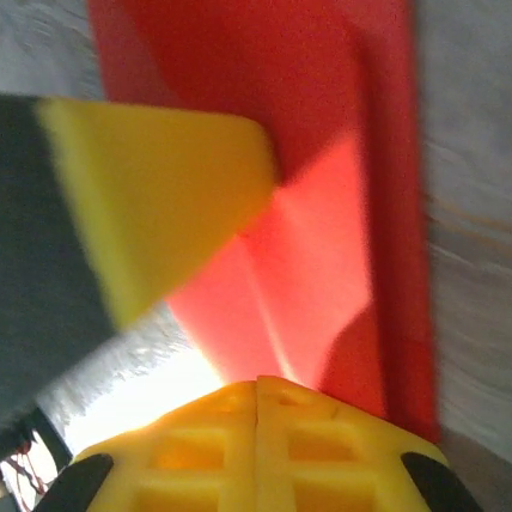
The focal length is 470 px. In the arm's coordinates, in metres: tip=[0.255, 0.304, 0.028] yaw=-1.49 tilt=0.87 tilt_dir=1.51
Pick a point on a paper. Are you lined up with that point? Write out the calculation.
Paper: pixel (310, 237)
Going straight down, the gripper lands at: (294, 379)
Offset right in the picture ≈ 0.005 m
Offset up in the picture ≈ 0.034 m
Picture right, in the arm's axes = (cos(yaw), sin(yaw)) = (cos(-1.49), sin(-1.49)) = (0.081, -0.997)
Picture up, in the arm's axes = (-sin(yaw), cos(yaw)) = (0.997, 0.081)
Move = offset right × picture right + offset up × picture up = 0.005 × (0.081, -0.997) + 0.034 × (0.997, 0.081) = (0.034, -0.002) m
New position = tip + move = (0.255, 0.304) + (0.034, -0.002) = (0.289, 0.302) m
Distance to move = √(0.034² + (-0.002)²) = 0.034 m
Lined up (within 0.02 m)? 0.034 ≥ 0.02, so no
